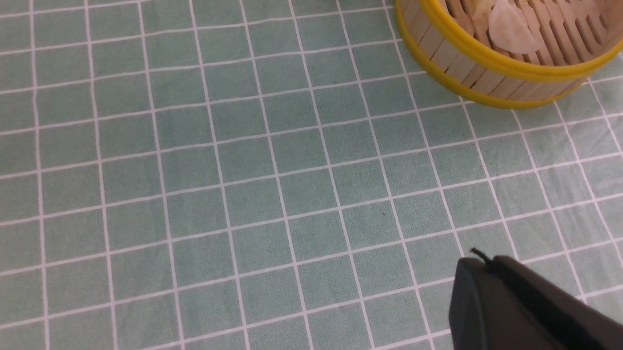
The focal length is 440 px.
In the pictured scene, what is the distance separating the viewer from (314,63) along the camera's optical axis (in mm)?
429

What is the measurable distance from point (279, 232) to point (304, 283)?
0.047 meters

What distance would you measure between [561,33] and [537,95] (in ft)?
0.250

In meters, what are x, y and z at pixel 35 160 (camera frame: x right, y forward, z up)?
(-0.232, 0.367, 0.017)

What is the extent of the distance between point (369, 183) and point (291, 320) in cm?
13.7

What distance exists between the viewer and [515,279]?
4.02 inches

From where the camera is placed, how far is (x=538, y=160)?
1.403 ft

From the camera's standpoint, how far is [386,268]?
1.227 ft

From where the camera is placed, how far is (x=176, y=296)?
345 millimetres

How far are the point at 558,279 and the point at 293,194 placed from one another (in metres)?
0.247

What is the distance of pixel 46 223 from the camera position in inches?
13.84

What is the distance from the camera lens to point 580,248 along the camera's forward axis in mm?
403

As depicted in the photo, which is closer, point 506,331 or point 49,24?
point 506,331

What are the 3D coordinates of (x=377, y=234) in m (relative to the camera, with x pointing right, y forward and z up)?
(0.055, 0.383, -0.047)

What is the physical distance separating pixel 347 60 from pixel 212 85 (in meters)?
0.133

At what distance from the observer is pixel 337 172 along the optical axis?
1.300 feet

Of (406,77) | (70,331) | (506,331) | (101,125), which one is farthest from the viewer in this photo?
(406,77)

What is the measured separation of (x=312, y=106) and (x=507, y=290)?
33.3cm

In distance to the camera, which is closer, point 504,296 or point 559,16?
point 504,296

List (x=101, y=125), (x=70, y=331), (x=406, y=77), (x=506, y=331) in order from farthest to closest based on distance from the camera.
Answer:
(x=406, y=77) > (x=101, y=125) > (x=70, y=331) > (x=506, y=331)

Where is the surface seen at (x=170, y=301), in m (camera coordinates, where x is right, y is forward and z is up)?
(-0.113, 0.344, -0.094)

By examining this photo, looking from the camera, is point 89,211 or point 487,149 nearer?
point 89,211

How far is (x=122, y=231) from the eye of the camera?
14.04 inches
